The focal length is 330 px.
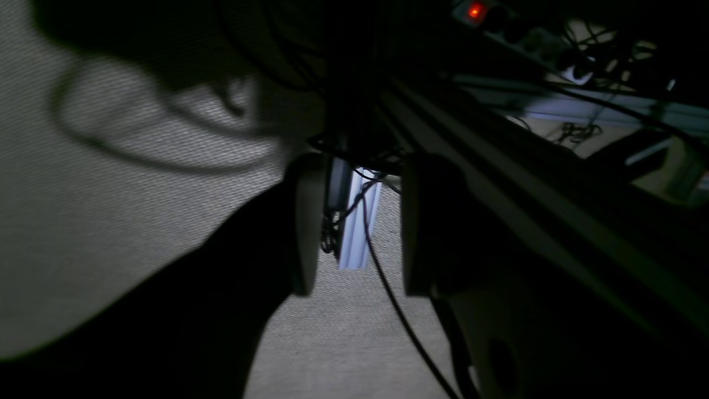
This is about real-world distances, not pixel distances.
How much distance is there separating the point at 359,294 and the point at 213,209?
36.5 cm

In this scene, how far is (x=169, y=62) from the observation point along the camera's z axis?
491 mm

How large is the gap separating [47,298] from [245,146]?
532 mm

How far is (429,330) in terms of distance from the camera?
2.886 ft

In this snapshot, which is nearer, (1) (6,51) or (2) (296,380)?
(1) (6,51)

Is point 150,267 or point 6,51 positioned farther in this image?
point 150,267

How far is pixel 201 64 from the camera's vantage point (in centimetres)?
49.5

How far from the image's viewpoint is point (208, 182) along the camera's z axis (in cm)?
58.6

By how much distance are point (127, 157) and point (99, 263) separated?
9.49 inches

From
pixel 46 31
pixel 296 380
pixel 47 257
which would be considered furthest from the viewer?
pixel 296 380

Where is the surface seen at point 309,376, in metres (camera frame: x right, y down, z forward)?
(-0.119, 0.471, 0.886)

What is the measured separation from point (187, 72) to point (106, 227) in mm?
331

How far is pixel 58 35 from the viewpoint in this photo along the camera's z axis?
1.530ft

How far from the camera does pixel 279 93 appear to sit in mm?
521

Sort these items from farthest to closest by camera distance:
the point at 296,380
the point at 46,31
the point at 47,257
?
the point at 296,380, the point at 47,257, the point at 46,31

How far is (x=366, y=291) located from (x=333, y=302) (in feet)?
0.27

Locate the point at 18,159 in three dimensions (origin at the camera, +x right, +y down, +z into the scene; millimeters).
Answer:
(-533, -63, 544)

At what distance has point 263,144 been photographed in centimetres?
55.7

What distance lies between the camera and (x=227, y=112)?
20.85 inches

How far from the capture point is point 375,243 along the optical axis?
670 mm

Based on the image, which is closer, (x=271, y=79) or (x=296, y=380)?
(x=271, y=79)

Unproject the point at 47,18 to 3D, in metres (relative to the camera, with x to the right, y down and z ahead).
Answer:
(-0.410, -0.242, 0.456)

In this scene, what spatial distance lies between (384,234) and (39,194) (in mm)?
598
